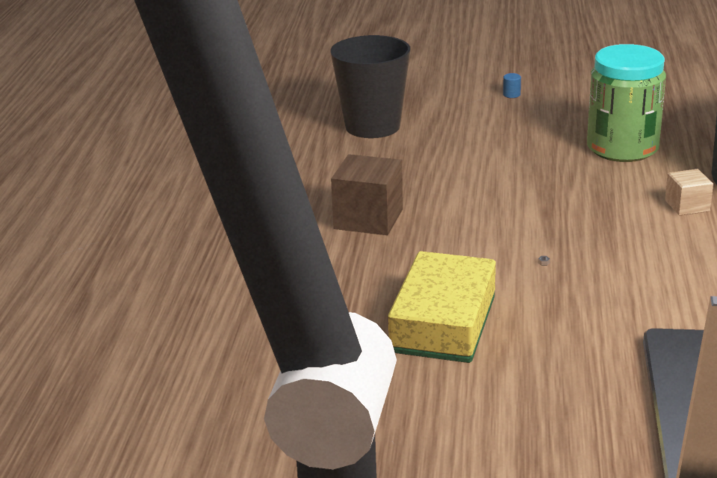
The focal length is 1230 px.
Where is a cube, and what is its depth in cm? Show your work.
Pixel: (367, 194)
Edges: (363, 232), (370, 156)
Span in the image = sqrt((370 - 363)^2 + (232 - 156)^2) = 76 px
Actual span ≈ 7.7 cm
Distance from the camera = focal length * actual span / span in the image = 1230 * 7.7 / 76 = 124.6 cm
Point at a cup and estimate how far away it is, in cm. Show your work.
Pixel: (371, 83)
Edges: (370, 35), (370, 137)
Span in the image = 137 - 35 = 102 px
Actual span ≈ 12.2 cm
Distance from the camera = focal length * actual span / span in the image = 1230 * 12.2 / 102 = 147.1 cm
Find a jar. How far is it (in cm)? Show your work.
Pixel: (626, 102)
Edges: (620, 161), (631, 44)
Span in the image = sqrt((631 - 620)^2 + (161 - 44)^2) = 118 px
Actual span ≈ 12.7 cm
Distance from the camera = focal length * actual span / span in the image = 1230 * 12.7 / 118 = 132.4 cm
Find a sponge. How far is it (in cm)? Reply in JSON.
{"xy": [442, 306], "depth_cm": 102.2}
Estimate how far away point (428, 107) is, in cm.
147.5
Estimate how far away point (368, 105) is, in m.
1.378
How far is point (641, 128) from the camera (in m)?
1.304
